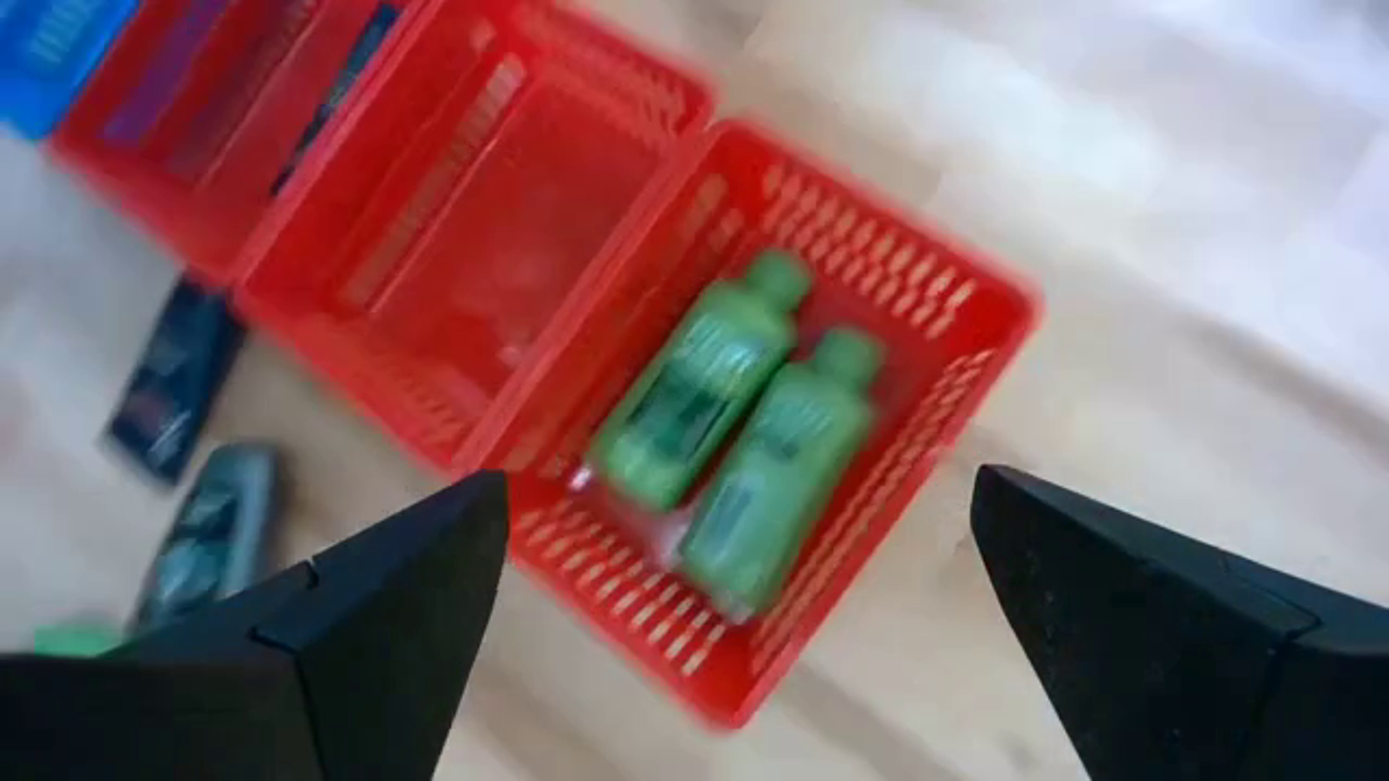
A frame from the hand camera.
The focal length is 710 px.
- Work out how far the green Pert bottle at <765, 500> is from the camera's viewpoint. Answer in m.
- It's roughly 0.231 m from the lens.
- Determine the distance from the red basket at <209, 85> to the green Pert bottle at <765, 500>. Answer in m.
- ~0.300 m
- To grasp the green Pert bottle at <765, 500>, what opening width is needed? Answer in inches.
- I'd estimate 1.4 in.
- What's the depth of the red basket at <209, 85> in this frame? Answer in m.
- It's about 0.307 m away.
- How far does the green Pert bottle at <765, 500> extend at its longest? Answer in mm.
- I'd put the green Pert bottle at <765, 500> at 101 mm.
